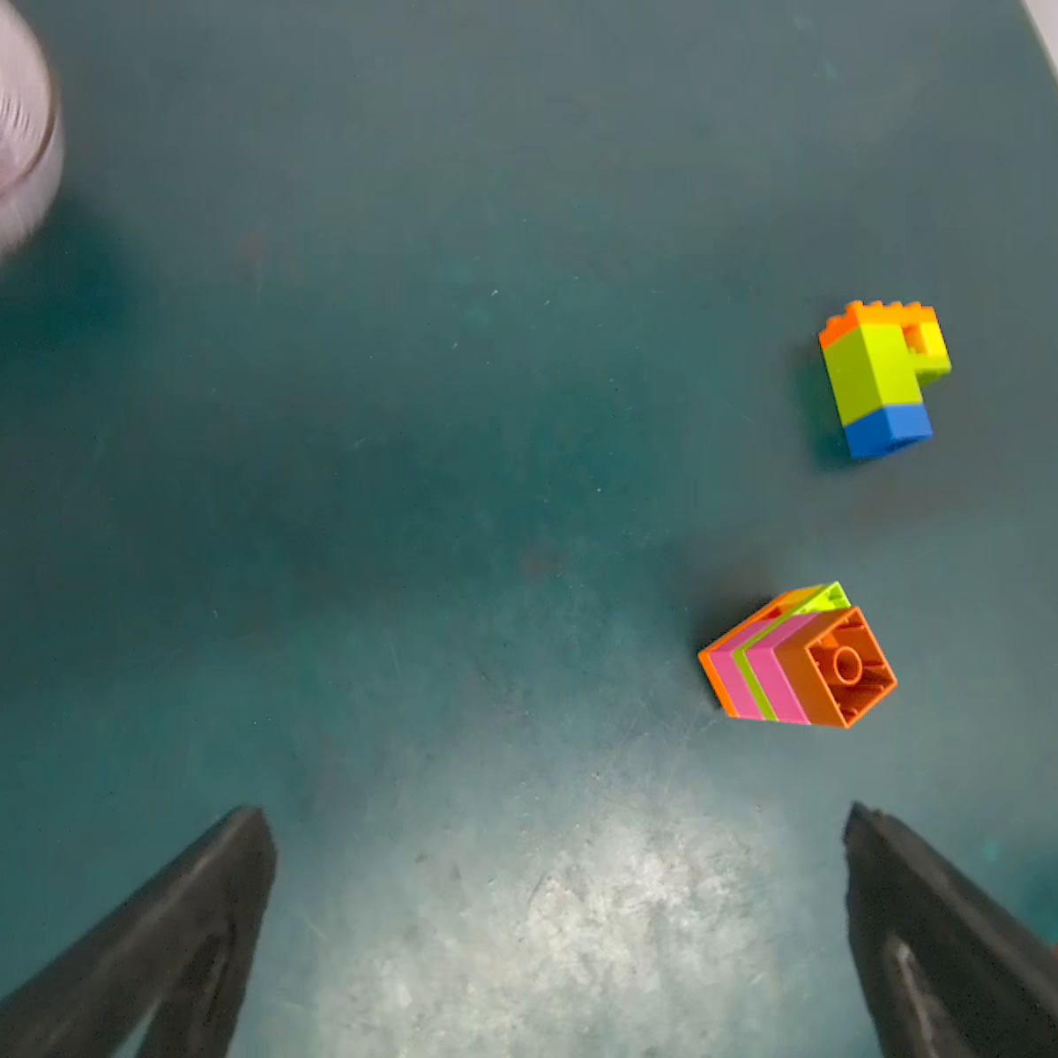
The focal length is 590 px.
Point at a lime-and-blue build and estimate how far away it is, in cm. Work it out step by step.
Position in the image: (881, 343)
Endpoints: (871, 303), (909, 443)
Size in the image = sqrt((909 - 871)^2 + (443 - 303)^2) = 145 px
True size: about 8.0 cm
Depth = focal length * true size / size in the image = 590 * 8.0 / 145 = 32.6 cm
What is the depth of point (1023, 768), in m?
0.339
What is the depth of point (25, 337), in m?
0.226
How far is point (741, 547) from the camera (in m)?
0.310
